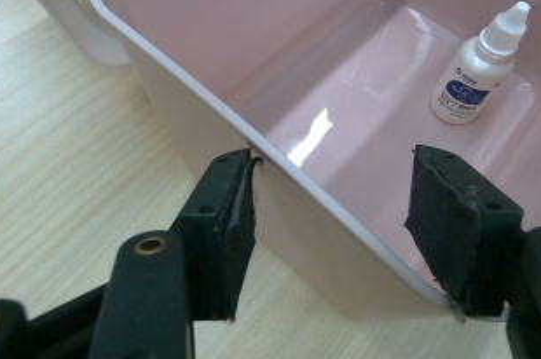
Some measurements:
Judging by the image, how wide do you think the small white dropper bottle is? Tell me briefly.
Around 3.0 cm, I'd say.
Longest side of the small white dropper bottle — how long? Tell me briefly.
Around 8.0 cm, longest side.
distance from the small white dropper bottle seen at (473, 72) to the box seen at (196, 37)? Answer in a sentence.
That's roughly 15.2 cm.
